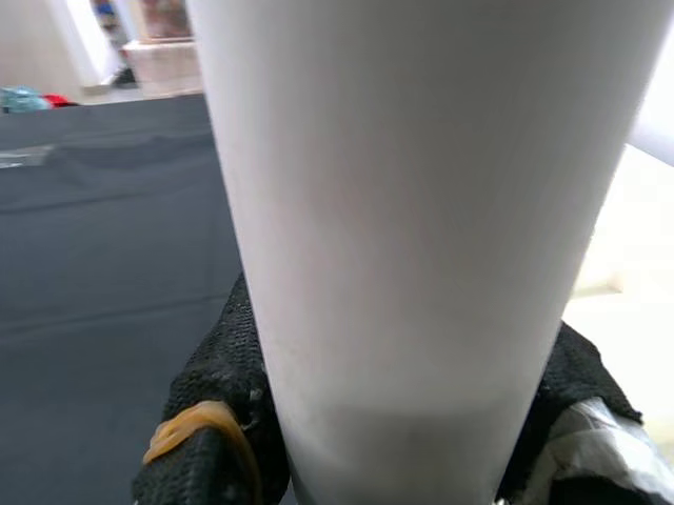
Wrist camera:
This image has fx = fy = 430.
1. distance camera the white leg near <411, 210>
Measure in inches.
About 1.8 in
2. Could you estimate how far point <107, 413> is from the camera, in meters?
About 0.238 m
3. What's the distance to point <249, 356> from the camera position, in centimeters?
About 6.0 cm
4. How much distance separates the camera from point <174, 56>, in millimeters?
About 1034 mm
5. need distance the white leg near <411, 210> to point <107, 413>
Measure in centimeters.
About 25.8 cm
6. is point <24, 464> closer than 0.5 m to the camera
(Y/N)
Y
